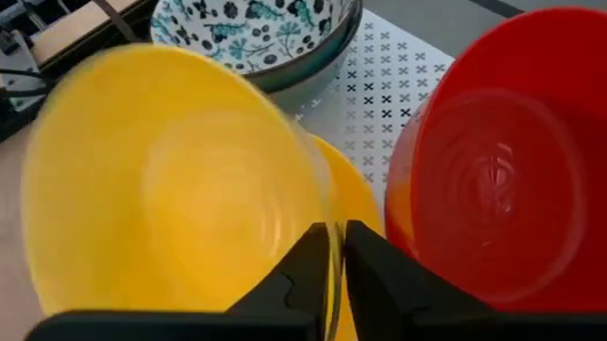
**Estimate how far from the lens point (107, 141) is.
[A] 0.14m
[B] 0.07m**
[A] 0.14m

**need distance point (472, 217) to point (257, 293)
[A] 0.14m
[B] 0.09m
[C] 0.21m**
[A] 0.14m

**Please estimate how far point (107, 141) lies from point (61, 211).
[A] 0.03m
[B] 0.06m**
[A] 0.03m

